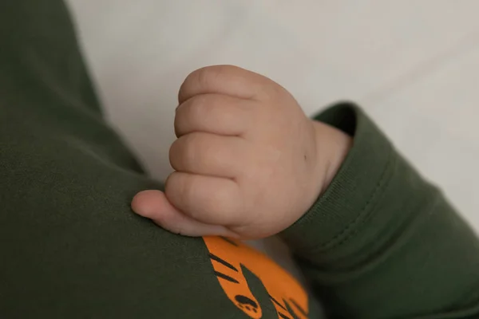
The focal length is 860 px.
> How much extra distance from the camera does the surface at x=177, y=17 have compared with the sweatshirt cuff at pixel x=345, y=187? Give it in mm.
67 millimeters.
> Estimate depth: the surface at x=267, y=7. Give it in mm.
306 millimeters.
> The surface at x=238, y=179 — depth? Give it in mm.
206 millimeters.
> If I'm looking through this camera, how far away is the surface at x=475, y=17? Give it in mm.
303 millimeters.
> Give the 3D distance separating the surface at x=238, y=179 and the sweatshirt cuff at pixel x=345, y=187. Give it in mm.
42 millimeters.
